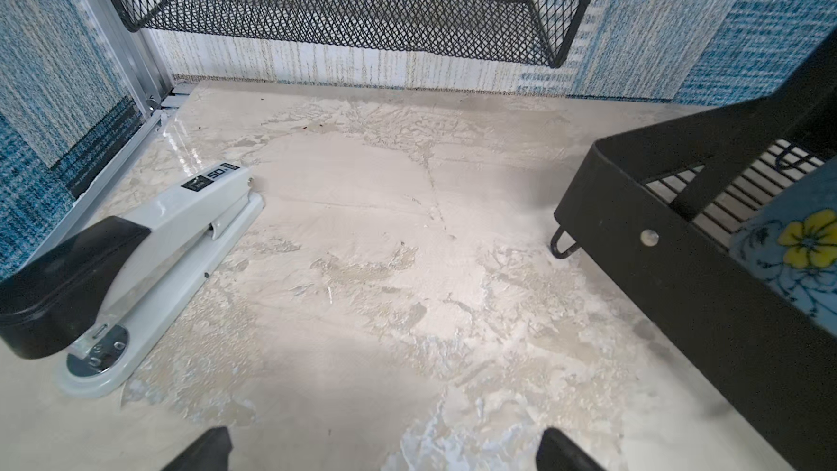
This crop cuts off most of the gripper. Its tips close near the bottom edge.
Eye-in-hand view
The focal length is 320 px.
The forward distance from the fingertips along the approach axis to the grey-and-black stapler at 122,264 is 7.7 cm.
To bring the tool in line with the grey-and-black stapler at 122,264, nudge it left.
